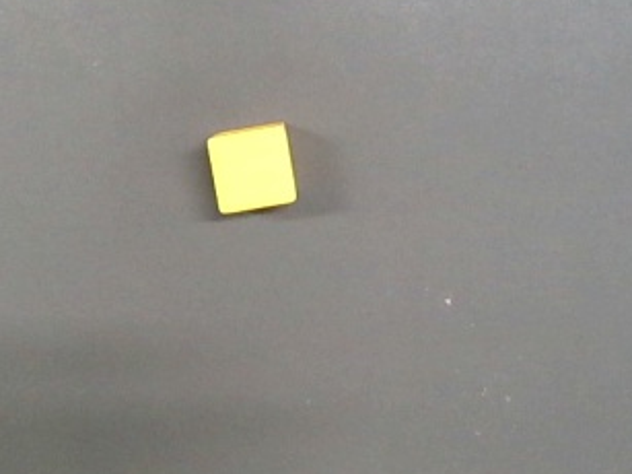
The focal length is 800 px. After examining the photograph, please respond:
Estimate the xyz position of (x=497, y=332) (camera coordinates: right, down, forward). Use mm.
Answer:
(129, 69, 584)

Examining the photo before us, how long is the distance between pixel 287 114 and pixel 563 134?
19.0 cm

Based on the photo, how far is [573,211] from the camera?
1.871ft

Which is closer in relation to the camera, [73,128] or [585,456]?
[73,128]

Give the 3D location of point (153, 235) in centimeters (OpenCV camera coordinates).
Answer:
(-11.7, -0.1, 56.5)

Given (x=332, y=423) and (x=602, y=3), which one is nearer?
(x=602, y=3)

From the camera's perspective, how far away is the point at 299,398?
58.8 cm

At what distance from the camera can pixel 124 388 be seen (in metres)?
0.583

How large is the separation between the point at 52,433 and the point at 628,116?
18.64 inches

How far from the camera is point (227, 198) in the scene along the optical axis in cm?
51.0

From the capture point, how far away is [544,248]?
0.574m

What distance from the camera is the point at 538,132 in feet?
1.839

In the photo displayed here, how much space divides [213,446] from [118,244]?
0.549 feet

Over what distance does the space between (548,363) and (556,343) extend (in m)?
0.016

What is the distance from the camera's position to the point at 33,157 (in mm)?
553

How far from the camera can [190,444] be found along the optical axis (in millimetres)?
592

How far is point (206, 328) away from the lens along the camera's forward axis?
1.895ft

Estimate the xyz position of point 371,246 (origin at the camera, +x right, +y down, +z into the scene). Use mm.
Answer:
(38, 7, 570)

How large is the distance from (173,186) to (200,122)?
0.049m

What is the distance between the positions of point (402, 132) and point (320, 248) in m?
0.099

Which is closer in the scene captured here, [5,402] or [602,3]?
[602,3]
